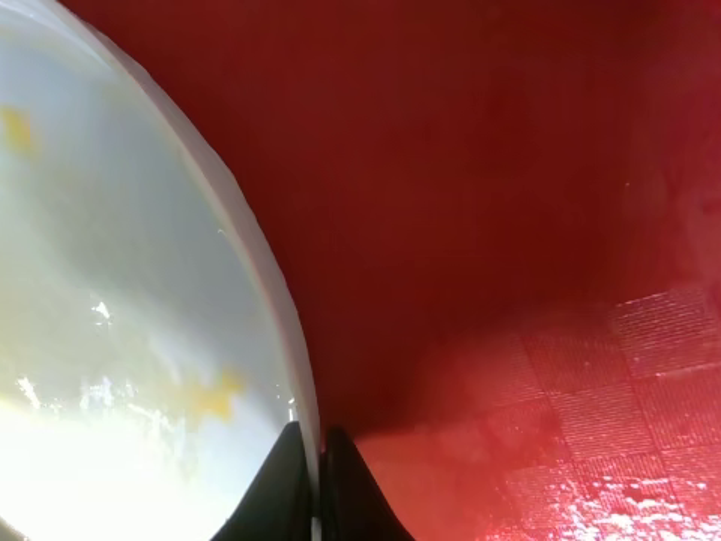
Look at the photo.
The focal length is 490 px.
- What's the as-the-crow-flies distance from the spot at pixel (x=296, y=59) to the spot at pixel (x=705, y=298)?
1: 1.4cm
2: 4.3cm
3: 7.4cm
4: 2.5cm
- 3
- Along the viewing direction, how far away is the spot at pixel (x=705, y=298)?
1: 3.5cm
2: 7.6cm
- 2
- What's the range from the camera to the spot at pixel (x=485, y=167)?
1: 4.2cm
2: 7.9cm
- 2
